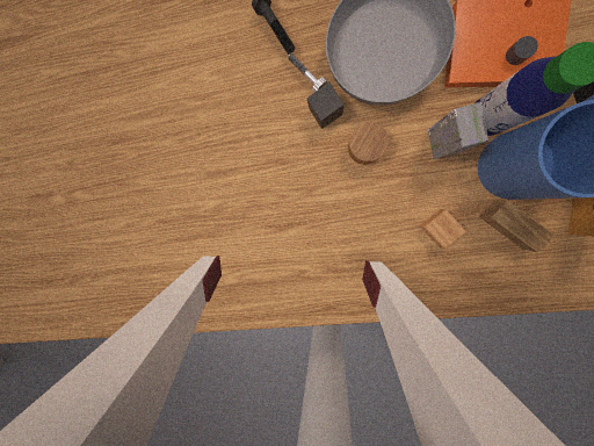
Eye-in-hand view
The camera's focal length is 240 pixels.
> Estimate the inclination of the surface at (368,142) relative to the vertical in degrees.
90 degrees
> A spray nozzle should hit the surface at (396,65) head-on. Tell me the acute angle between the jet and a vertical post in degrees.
0 degrees
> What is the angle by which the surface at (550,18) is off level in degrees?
0 degrees
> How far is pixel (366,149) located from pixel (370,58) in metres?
0.110 metres
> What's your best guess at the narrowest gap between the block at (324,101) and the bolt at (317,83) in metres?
0.006 metres
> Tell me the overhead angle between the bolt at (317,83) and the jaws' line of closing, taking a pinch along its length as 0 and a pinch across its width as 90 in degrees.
44 degrees
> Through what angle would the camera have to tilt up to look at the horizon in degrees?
81 degrees
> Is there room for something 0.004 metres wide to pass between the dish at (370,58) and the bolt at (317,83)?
yes
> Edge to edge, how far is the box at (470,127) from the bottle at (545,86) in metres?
0.022 metres
